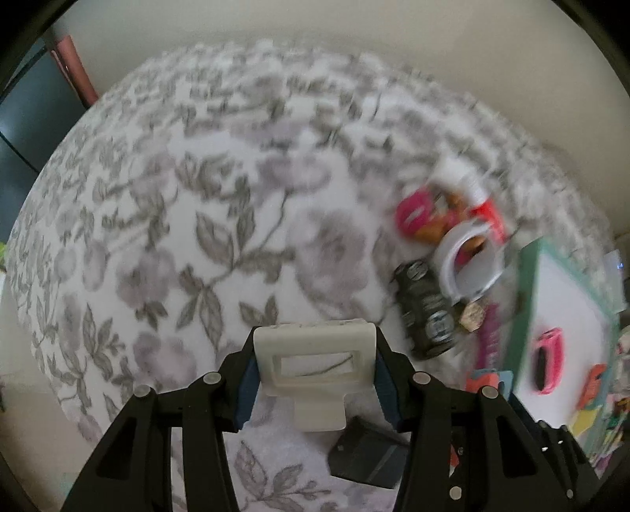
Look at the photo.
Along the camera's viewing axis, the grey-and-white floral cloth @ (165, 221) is 19.2 centimeters out.
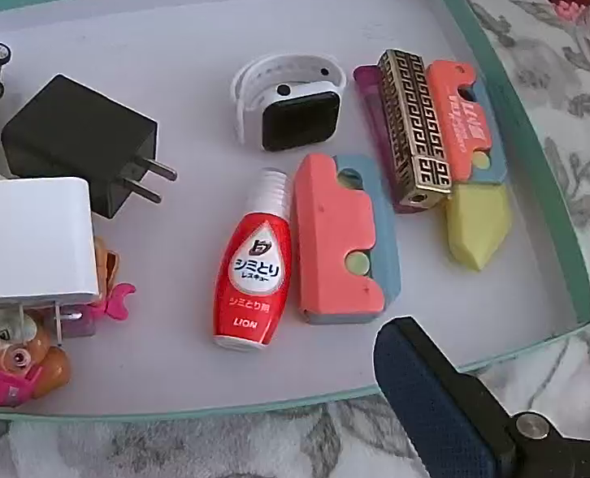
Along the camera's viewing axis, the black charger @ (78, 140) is 17.4 centimeters out.
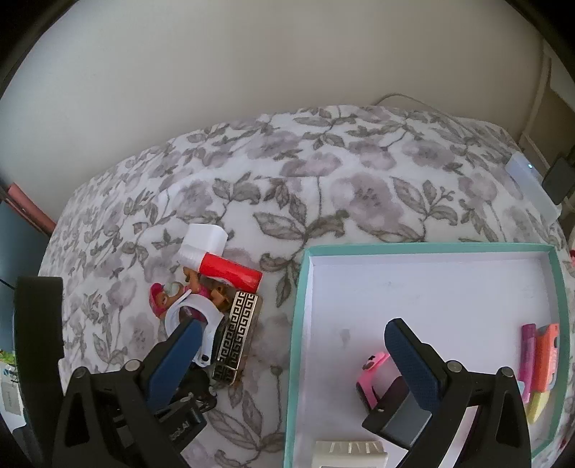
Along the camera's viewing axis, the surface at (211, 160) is 29.8 centimeters out.
